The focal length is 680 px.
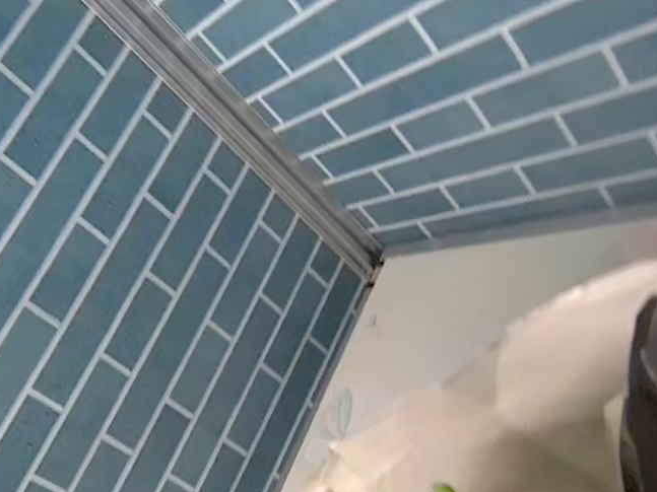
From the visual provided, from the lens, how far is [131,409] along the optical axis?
0.664 m

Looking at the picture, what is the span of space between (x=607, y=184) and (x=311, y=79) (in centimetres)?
28.3

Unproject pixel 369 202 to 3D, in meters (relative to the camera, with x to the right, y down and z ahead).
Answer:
(0.045, -0.038, 0.798)

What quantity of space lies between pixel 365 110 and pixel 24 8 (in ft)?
1.044

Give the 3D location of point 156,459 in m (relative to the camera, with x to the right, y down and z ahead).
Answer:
(-0.177, 0.207, 0.674)

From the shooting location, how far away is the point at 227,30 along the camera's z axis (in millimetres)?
690

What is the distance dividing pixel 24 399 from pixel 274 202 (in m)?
0.340

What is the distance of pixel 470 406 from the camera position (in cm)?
22.0

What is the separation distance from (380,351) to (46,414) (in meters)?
0.333

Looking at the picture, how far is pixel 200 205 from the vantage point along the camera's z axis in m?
0.742

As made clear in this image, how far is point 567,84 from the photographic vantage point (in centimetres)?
56.4

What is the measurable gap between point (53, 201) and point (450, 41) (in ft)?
1.221

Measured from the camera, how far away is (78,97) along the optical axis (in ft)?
2.209

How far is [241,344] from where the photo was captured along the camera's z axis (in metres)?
0.752

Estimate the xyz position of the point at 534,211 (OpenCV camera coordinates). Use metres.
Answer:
(0.198, -0.024, 0.690)

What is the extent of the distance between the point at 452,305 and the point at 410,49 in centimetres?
22.2

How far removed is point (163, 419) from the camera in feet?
2.242

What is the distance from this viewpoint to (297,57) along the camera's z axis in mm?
676
